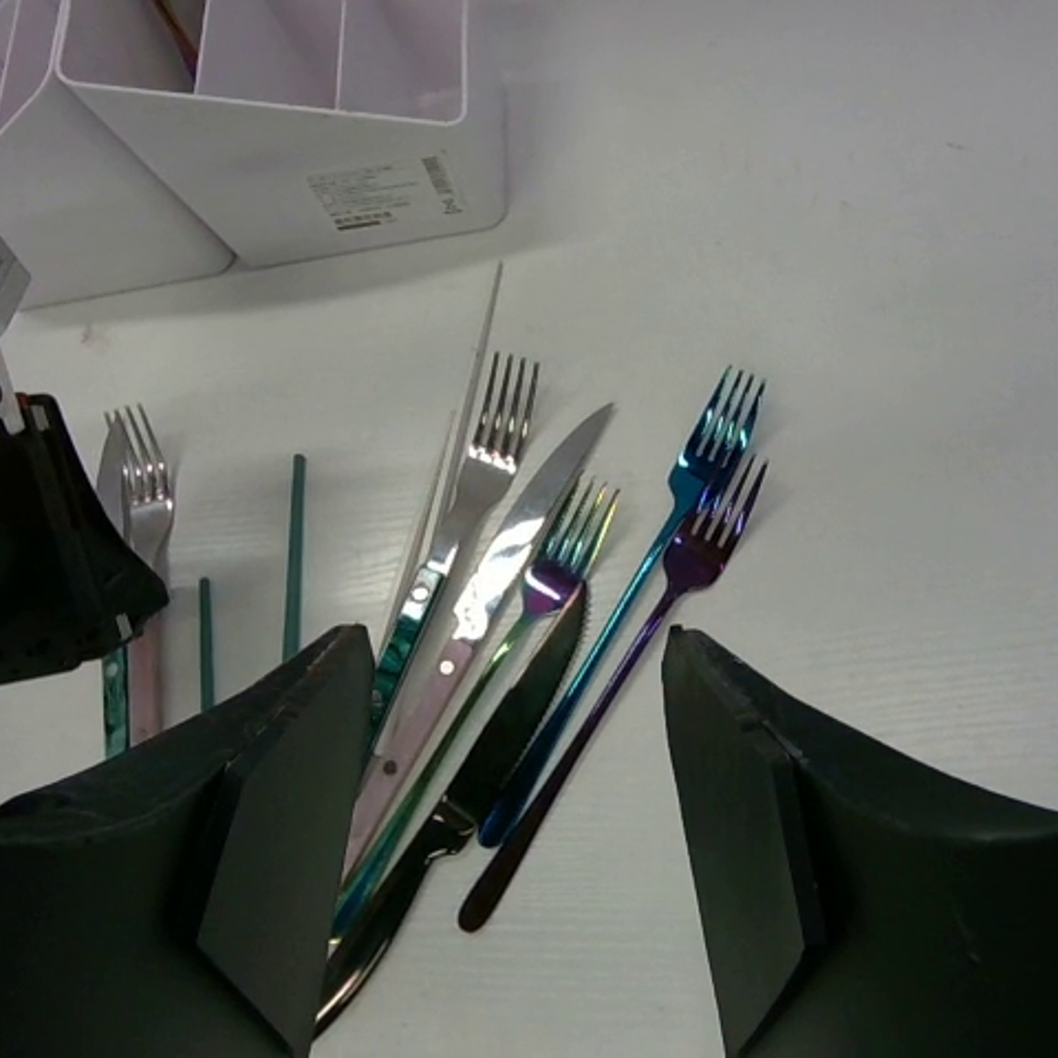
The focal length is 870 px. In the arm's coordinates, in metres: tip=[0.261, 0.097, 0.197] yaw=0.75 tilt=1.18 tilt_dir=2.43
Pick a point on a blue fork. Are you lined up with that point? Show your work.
Blue fork: at (719, 441)
Where the gripper would land if lowered straight down: (647, 734)
Error right in the image ≈ 0.036 m
Error up in the image ≈ 0.116 m
Image right, in the arm's axes = (cos(yaw), sin(yaw)) = (cos(0.75), sin(0.75)) = (0.732, 0.682)
Image up, in the arm's axes = (-sin(yaw), cos(yaw)) = (-0.682, 0.732)
Move = error right · image right + error up · image up = 0.036 · (0.732, 0.682) + 0.116 · (-0.682, 0.732) = (-0.053, 0.109) m
Goal = tip + move = (0.261, 0.097) + (-0.053, 0.109) = (0.208, 0.206) m
Length of the move = √((-0.053)² + 0.109²) = 0.121 m
Lined up (within 0.02 m)? 0.121 ≥ 0.02, so no
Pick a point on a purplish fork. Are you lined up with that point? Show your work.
Purplish fork: at (699, 552)
Where the gripper would land if lowered straight down: (647, 734)
Error right in the image ≈ 0.024 m
Error up in the image ≈ 0.070 m
Image right, in the arm's axes = (cos(yaw), sin(yaw)) = (cos(0.75), sin(0.75)) = (0.732, 0.682)
Image up, in the arm's axes = (-sin(yaw), cos(yaw)) = (-0.682, 0.732)
Move = error right · image right + error up · image up = 0.024 · (0.732, 0.682) + 0.070 · (-0.682, 0.732) = (-0.030, 0.068) m
Goal = tip + move = (0.261, 0.097) + (-0.030, 0.068) = (0.231, 0.165) m
Length of the move = √((-0.030)² + 0.068²) = 0.074 m
Lined up (within 0.02 m)? 0.074 ≥ 0.02, so no
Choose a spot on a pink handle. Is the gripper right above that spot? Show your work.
Pink handle: at (384, 776)
Where the gripper would land if lowered straight down: (647, 734)
Error right in the image ≈ -0.106 m
Error up in the image ≈ -0.015 m
Image right, in the arm's axes = (cos(yaw), sin(yaw)) = (cos(0.75), sin(0.75)) = (0.732, 0.682)
Image up, in the arm's axes = (-sin(yaw), cos(yaw)) = (-0.682, 0.732)
Move = error right · image right + error up · image up = -0.106 · (0.732, 0.682) + (-0.015) · (-0.682, 0.732) = (-0.067, -0.083) m
Goal = tip + move = (0.261, 0.097) + (-0.067, -0.083) = (0.194, 0.014) m
Length of the move = √((-0.067)² + (-0.083)²) = 0.107 m
Lined up (within 0.02 m)? 0.107 ≥ 0.02, so no
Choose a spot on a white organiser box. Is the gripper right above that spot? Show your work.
White organiser box: at (336, 126)
Where the gripper would land if lowered straight down: (647, 734)
Error right in the image ≈ -0.106 m
Error up in the image ≈ 0.237 m
Image right, in the arm's axes = (cos(yaw), sin(yaw)) = (cos(0.75), sin(0.75)) = (0.732, 0.682)
Image up, in the arm's axes = (-sin(yaw), cos(yaw)) = (-0.682, 0.732)
Move = error right · image right + error up · image up = -0.106 · (0.732, 0.682) + 0.237 · (-0.682, 0.732) = (-0.239, 0.101) m
Goal = tip + move = (0.261, 0.097) + (-0.239, 0.101) = (0.022, 0.198) m
Length of the move = √((-0.239)² + 0.101²) = 0.259 m
Lined up (within 0.02 m)? 0.259 ≥ 0.02, so no
